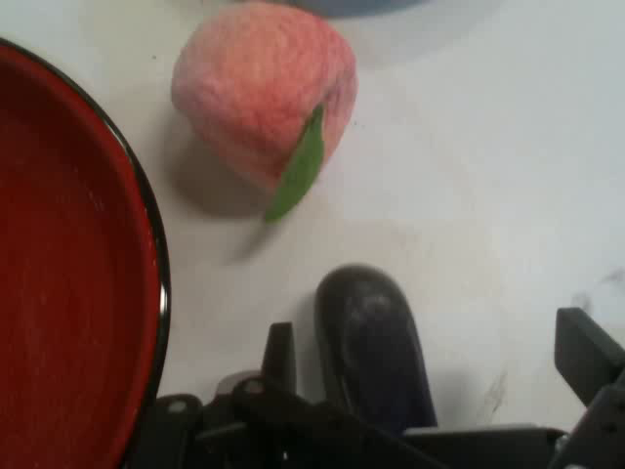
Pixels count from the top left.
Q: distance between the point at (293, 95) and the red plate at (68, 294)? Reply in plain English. About 123 mm.
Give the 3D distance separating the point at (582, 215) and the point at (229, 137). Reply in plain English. Roughly 165 mm.
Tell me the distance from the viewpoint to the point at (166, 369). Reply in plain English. Maybe 240 mm.
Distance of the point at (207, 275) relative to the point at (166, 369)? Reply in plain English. The distance is about 42 mm.
